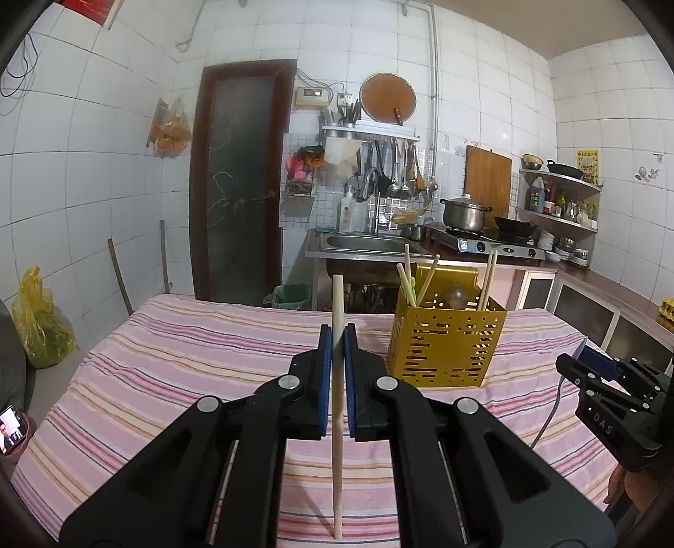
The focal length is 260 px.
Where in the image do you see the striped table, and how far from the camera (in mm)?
(190, 363), 327 mm

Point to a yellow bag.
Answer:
[38,329]

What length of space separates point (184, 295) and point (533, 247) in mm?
2402

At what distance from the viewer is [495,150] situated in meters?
1.518

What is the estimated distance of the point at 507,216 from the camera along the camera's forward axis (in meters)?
1.635

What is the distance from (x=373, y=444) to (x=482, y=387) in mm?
205

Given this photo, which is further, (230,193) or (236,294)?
(236,294)

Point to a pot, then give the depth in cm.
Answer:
[466,215], 123.4 cm

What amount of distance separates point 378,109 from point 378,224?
0.737m

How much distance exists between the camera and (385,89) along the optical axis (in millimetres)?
1347

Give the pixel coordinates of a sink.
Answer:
(371,245)

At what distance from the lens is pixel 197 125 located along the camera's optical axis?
1.344 meters

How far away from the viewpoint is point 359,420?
64 millimetres

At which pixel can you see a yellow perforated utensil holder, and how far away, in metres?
[447,342], 0.315 metres

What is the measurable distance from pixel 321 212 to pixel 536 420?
1494 millimetres

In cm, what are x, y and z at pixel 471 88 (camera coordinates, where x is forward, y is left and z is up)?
(137.0, -98.1, 131.1)

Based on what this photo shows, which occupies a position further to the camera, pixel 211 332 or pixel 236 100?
pixel 236 100

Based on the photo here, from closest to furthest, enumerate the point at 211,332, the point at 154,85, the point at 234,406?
1. the point at 234,406
2. the point at 211,332
3. the point at 154,85

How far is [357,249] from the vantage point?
3.909ft

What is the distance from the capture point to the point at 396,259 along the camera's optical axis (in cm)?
107.9

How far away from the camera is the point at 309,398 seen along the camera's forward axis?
7.2 cm

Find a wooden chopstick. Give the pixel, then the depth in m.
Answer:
(337, 422), 0.104 m

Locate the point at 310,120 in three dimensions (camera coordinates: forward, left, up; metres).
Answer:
(1.395, 0.162, 0.900)
